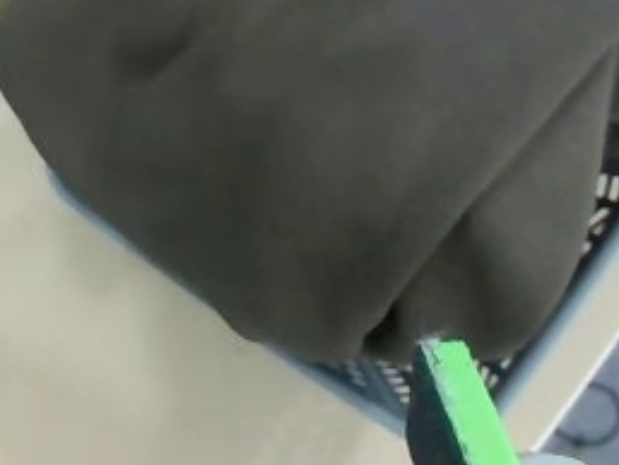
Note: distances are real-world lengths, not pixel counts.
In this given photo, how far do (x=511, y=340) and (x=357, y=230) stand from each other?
0.059 m

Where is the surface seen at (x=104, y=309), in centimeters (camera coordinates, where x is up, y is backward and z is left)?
(-4.3, -46.5, 11.0)

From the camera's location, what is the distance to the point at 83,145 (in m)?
0.293

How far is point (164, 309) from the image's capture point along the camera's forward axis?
470 millimetres

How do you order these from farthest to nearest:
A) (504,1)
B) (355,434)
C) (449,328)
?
(355,434)
(449,328)
(504,1)

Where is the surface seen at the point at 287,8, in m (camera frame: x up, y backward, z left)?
(0.064, -0.247, 0.006)

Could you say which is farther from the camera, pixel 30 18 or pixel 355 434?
pixel 355 434

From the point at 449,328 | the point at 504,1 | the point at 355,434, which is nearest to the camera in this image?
the point at 504,1

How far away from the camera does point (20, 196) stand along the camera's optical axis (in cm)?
44.9

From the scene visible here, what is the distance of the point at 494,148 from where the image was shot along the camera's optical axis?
23.0cm

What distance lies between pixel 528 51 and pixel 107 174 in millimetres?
146

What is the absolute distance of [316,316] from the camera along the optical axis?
0.270 meters

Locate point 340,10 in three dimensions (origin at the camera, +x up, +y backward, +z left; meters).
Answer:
(0.062, -0.243, -0.010)

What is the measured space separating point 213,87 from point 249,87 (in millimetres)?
13

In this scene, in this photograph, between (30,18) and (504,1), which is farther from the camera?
(30,18)

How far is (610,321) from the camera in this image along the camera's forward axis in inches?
20.22

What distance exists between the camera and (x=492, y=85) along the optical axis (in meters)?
0.232

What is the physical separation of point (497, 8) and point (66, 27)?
0.138 meters

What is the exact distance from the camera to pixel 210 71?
0.841 ft

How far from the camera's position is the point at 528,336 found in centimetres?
25.6

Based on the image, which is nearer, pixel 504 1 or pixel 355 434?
pixel 504 1

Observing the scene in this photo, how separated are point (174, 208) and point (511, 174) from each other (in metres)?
0.112

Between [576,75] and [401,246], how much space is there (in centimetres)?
6.7
